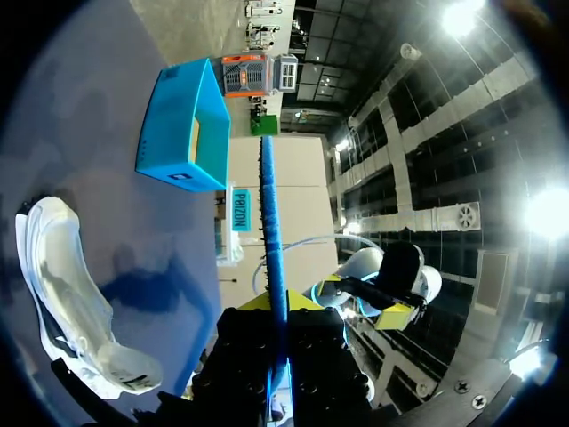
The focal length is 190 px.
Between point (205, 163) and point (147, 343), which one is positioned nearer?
point (147, 343)

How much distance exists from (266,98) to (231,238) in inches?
279.40

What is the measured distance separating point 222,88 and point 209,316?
10.429 ft

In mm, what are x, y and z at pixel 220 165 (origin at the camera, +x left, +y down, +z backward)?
(242, -201, -678)

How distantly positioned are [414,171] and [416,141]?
0.87 metres

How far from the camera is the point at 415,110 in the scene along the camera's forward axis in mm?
3791

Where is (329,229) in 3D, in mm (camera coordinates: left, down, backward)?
(-608, 156, -2405)

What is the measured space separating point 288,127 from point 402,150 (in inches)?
192.50

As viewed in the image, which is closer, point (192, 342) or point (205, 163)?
point (192, 342)

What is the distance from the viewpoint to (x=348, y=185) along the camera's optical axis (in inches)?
280.12

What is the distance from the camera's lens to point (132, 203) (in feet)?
1.00

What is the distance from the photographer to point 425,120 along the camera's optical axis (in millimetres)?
3365

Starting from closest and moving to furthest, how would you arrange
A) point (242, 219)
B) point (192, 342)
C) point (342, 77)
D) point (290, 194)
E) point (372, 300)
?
point (372, 300)
point (192, 342)
point (242, 219)
point (290, 194)
point (342, 77)

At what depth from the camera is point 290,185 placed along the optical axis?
2522 mm

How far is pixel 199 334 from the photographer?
0.59 metres

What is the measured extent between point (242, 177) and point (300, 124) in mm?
6265

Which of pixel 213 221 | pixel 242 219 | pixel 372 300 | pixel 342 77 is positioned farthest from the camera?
pixel 342 77

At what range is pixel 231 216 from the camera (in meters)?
1.73

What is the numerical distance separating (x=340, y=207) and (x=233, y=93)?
6.10 m

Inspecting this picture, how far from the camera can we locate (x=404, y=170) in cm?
437.6

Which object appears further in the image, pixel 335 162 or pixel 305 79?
pixel 335 162

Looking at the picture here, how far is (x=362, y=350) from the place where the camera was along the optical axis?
520.6cm

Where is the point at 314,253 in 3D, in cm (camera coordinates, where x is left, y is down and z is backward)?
(-39.2, 43.7, -229.8)
